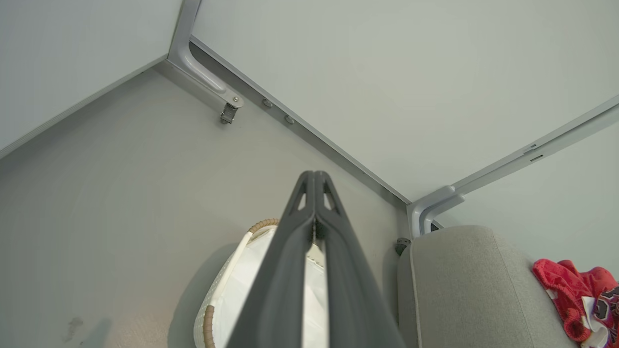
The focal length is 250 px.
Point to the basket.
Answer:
[227, 288]

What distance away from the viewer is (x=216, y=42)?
66.0cm

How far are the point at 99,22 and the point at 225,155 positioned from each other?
0.360 m

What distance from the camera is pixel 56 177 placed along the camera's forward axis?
0.400 m

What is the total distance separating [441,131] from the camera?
721mm

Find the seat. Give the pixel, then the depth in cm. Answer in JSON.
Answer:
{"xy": [468, 293], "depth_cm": 53.0}

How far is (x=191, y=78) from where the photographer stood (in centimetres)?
66.3

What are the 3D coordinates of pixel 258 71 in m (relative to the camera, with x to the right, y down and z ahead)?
(-0.148, -0.300, 0.697)

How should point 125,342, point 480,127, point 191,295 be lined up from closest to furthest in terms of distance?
point 125,342 < point 191,295 < point 480,127

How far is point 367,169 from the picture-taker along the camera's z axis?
0.875 meters

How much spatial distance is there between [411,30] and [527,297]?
630mm

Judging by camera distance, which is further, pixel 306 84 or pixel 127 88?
pixel 306 84

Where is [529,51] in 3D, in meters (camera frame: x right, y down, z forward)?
(0.516, -0.286, 0.539)

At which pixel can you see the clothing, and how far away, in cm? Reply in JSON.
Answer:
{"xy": [573, 298], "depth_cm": 47.9}

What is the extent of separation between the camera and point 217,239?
0.517 m

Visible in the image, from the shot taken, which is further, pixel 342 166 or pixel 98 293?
pixel 342 166

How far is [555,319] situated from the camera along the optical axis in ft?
1.558

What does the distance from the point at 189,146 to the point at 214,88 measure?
6.55 inches

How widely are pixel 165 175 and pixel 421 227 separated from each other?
2.858 ft

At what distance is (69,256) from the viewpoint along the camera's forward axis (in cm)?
36.4
